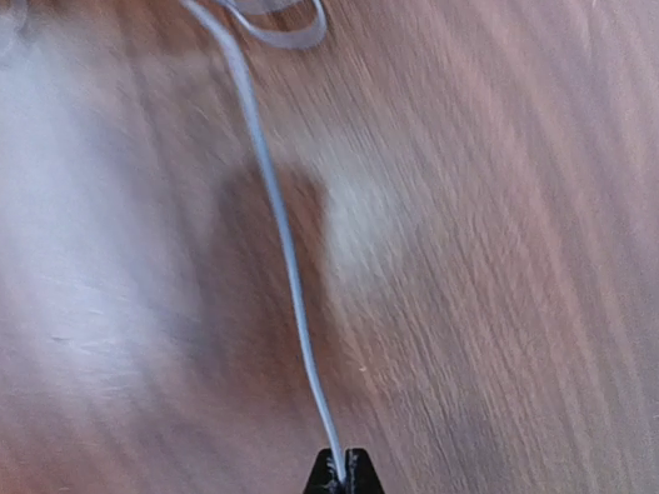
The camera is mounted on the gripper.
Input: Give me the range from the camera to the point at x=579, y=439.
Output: It's about 15.3 centimeters away.
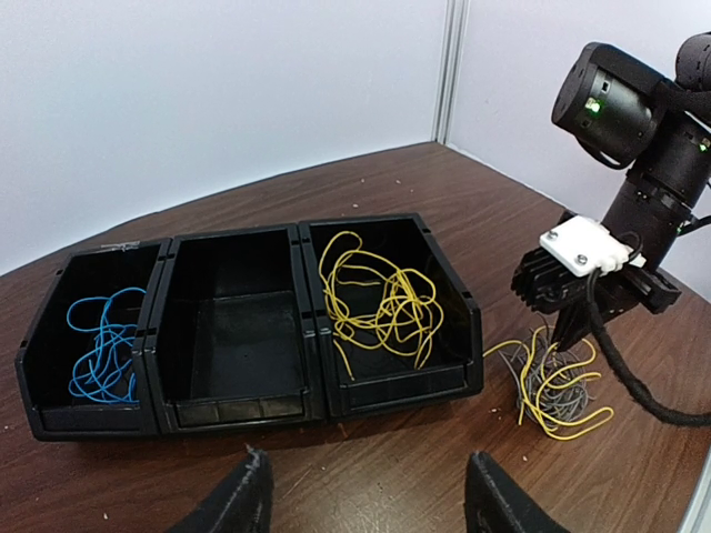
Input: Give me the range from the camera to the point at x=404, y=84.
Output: It's about 69.3 centimeters away.
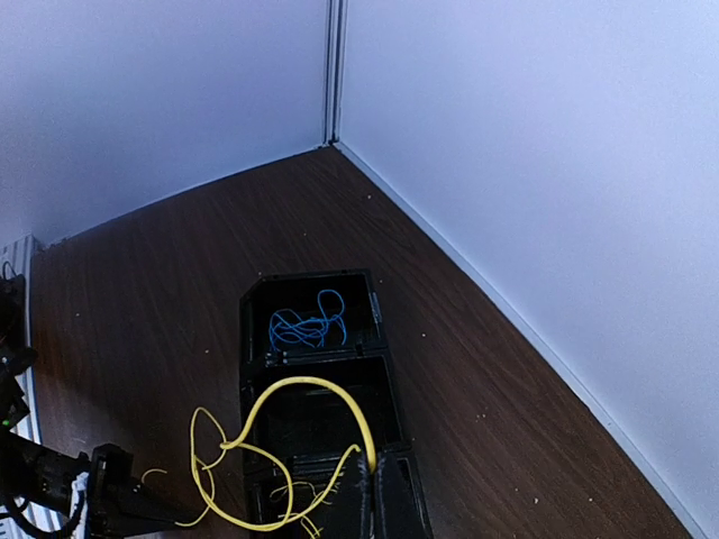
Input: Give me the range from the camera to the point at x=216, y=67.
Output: It's about 61.3 centimeters away.
